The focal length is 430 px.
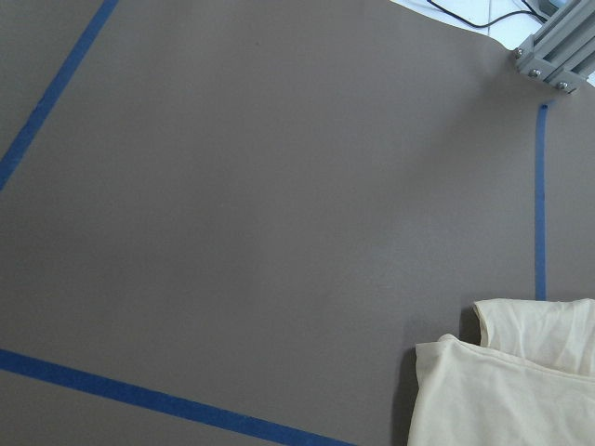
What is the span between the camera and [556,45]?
40.8cm

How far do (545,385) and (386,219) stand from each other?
165mm

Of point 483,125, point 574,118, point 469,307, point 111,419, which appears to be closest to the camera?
point 111,419

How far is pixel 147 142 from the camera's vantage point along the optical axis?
306 mm

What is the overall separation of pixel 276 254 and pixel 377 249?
7.7 cm

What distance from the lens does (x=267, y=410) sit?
0.260 meters

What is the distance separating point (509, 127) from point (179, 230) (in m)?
0.314

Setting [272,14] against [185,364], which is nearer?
[185,364]

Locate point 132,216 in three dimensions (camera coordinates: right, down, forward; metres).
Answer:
(-0.109, -0.006, 0.284)

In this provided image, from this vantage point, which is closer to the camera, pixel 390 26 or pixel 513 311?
pixel 513 311

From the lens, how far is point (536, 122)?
0.416 m

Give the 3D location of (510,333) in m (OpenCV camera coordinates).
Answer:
(0.158, 0.080, 0.322)

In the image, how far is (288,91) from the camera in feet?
1.164

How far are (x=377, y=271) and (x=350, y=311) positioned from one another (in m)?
0.037

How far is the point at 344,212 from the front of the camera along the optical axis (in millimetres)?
325

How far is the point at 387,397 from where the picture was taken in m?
0.281

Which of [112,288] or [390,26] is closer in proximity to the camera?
[112,288]

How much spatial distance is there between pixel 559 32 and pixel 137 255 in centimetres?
41.4

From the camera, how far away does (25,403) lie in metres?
0.231

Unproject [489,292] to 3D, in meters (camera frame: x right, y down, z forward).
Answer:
(0.147, 0.051, 0.331)

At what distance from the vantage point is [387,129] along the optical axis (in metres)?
0.366

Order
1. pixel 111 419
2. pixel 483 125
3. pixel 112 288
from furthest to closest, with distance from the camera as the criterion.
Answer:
1. pixel 483 125
2. pixel 112 288
3. pixel 111 419

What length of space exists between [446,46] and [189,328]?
1.168ft
